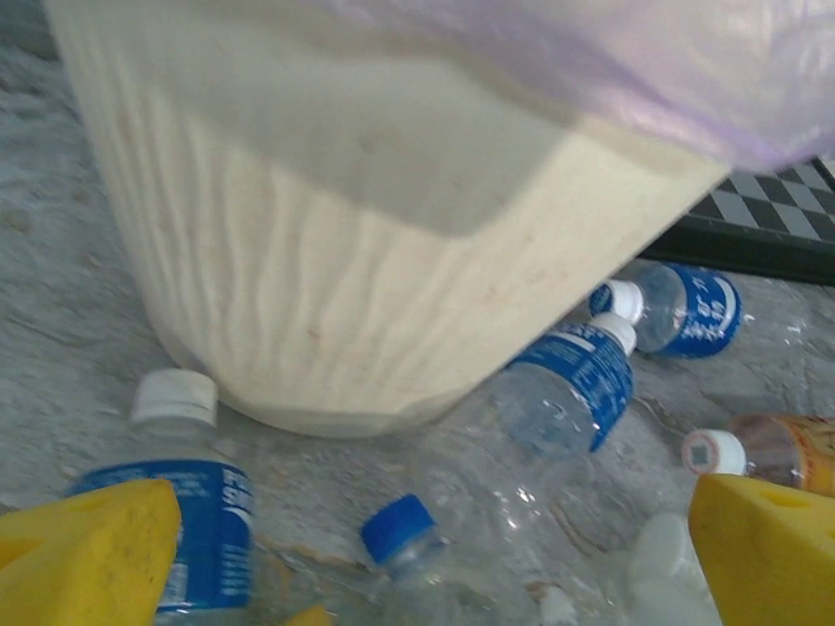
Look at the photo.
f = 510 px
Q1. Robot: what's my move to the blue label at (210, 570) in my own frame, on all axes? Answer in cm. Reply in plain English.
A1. It's 7.0 cm left, 7.3 cm down and 4.2 cm forward.

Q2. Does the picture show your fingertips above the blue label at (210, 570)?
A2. Yes.

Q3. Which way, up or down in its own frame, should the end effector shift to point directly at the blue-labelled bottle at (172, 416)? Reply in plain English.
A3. In the gripper frame, pointing straight at the blue-labelled bottle at (172, 416) requires the gripper to move down.

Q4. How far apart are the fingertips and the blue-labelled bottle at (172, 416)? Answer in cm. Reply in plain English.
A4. roughly 14.4 cm

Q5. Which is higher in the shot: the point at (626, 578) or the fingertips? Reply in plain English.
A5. In the shot, the fingertips appear higher than the point at (626, 578).

